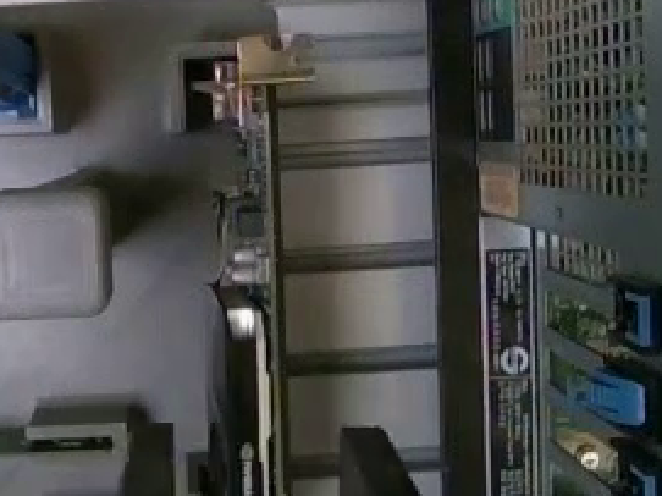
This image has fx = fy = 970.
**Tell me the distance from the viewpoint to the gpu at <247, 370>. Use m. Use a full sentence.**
From the viewpoint of this photo, the gpu at <247, 370> is 0.287 m away.

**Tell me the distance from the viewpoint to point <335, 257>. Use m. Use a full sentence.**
From the viewpoint of this photo, point <335, 257> is 0.371 m away.

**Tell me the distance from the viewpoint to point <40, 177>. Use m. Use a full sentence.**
From the viewpoint of this photo, point <40, 177> is 0.345 m away.

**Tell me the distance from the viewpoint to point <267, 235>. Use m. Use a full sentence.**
From the viewpoint of this photo, point <267, 235> is 0.284 m away.

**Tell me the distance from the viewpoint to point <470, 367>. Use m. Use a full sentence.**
From the viewpoint of this photo, point <470, 367> is 0.365 m away.

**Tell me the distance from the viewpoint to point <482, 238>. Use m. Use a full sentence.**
From the viewpoint of this photo, point <482, 238> is 0.359 m away.

